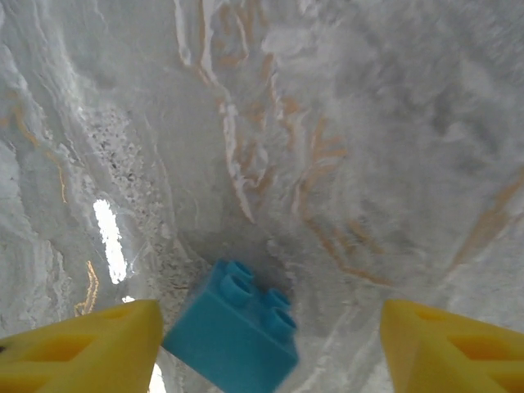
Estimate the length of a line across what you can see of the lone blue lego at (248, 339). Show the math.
Real size ≈ 3.2 cm
Edges: (193, 299), (291, 371)
Size in the image = √((291 - 193)² + (371 - 299)²) = 122 px
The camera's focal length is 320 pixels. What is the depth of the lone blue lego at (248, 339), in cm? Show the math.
Depth = focal length × real size / size in the image = 320 × 3.2 / 122 = 8.4 cm
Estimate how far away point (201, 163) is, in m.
0.11
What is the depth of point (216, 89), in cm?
11.0
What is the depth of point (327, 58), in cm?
11.1
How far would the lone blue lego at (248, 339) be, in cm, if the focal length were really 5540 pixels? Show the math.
Depth = focal length × real size / size in the image = 5540 × 3.2 / 122 = 145.3 cm
